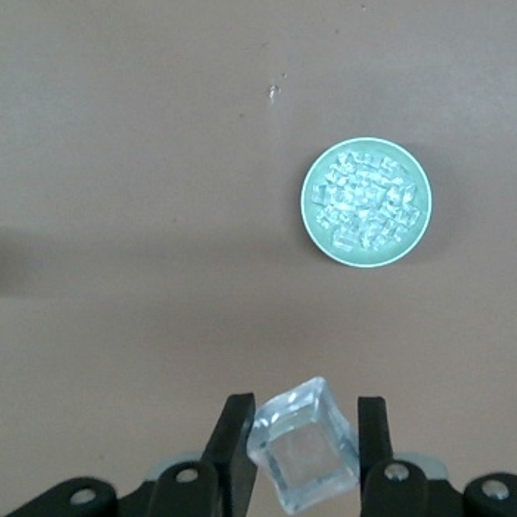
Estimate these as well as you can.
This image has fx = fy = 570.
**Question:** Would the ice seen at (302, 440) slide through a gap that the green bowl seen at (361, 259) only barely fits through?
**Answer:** Yes.

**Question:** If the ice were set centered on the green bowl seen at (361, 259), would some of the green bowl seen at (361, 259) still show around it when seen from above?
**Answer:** Yes.

